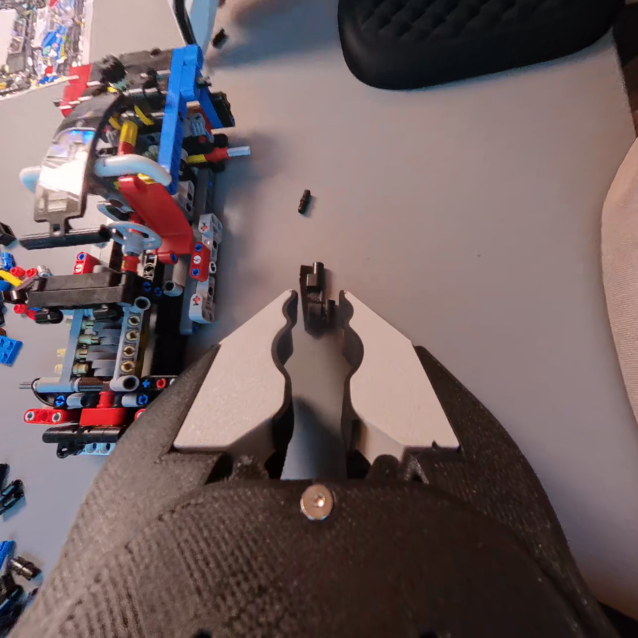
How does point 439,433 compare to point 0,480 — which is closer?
point 439,433

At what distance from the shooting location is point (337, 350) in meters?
0.158

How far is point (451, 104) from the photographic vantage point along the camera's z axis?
18.7cm

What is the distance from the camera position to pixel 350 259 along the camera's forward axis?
0.559 feet

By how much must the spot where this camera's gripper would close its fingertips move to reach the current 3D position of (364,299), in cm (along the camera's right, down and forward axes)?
(2.8, 0.2, 1.1)

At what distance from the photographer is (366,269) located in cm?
16.8

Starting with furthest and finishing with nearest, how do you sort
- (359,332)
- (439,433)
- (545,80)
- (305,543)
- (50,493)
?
1. (545,80)
2. (50,493)
3. (359,332)
4. (439,433)
5. (305,543)

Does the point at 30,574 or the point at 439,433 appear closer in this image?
the point at 439,433

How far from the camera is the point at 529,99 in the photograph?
18.0 cm

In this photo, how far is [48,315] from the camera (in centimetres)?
12.9

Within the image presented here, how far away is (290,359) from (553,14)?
10.74 inches

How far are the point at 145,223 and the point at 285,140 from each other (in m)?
0.116

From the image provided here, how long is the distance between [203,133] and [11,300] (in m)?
0.180

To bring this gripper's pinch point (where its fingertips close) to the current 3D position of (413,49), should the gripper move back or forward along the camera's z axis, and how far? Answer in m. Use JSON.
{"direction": "forward", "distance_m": 0.026}

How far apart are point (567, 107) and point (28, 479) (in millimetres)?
411

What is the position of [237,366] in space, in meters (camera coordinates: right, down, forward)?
(-0.026, 0.015, 0.086)

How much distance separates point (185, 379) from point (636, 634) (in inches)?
7.89

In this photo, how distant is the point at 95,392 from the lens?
144 millimetres

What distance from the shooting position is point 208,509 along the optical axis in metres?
0.049

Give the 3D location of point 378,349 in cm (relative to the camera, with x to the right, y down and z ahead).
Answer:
(2.1, 1.1, 9.4)

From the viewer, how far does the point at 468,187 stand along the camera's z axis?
171 mm

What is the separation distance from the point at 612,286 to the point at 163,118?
10.31 inches

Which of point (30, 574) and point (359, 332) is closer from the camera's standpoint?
point (359, 332)

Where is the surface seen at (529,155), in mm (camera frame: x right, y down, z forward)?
(134, -104, 170)

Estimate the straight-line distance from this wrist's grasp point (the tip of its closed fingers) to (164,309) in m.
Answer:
0.094

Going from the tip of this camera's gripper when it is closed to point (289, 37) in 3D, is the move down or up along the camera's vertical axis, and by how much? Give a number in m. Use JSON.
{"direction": "up", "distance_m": 0.220}

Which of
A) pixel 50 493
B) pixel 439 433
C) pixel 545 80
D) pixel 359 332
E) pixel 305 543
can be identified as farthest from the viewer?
pixel 545 80
